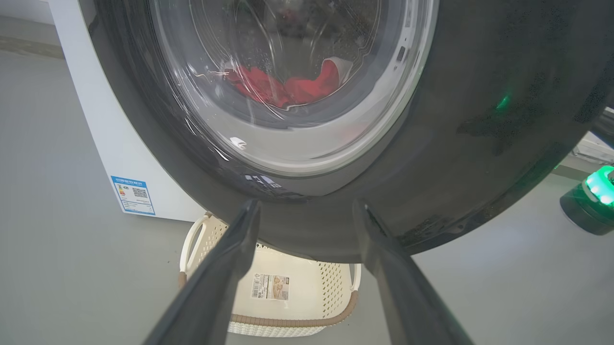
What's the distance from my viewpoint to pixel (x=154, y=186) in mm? 463
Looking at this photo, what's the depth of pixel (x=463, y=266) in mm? 757
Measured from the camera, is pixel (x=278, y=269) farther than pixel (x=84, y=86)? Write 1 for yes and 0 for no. 1
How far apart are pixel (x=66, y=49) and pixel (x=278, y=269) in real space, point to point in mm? 530
